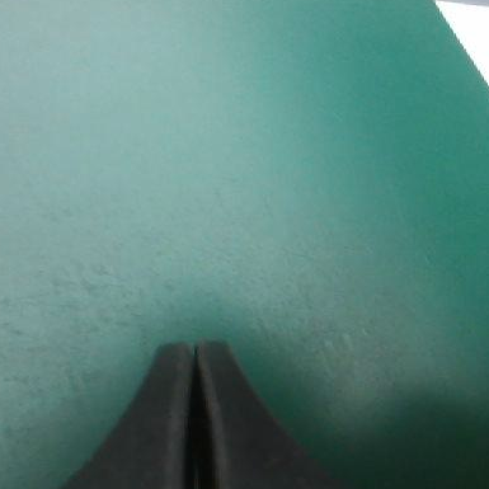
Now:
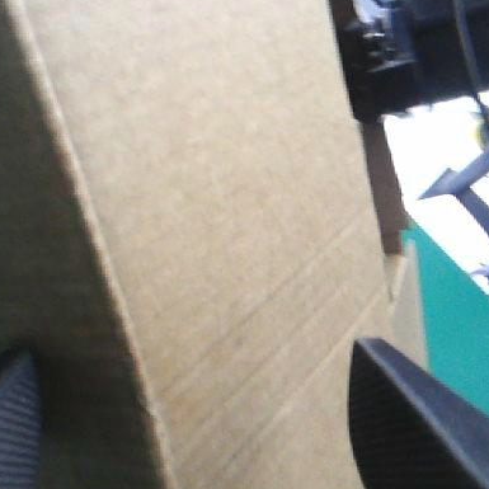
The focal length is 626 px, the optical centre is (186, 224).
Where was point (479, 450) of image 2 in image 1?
on the gripper
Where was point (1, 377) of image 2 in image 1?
on the gripper
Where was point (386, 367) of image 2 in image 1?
on the gripper
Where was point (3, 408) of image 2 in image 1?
on the gripper
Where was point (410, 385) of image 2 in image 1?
on the gripper
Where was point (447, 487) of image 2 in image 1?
on the gripper
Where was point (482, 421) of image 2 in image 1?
on the gripper
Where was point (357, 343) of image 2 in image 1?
on the gripper
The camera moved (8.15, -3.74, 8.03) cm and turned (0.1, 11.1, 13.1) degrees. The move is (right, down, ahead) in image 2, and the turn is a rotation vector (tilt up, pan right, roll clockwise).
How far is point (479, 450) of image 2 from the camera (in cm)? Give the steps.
Match in image 1: it moves with the camera, so can't triangulate
Depth ≈ 7.9 cm
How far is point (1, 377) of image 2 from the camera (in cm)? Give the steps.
Match in image 1: it moves with the camera, so can't triangulate
Depth ≈ 10.2 cm
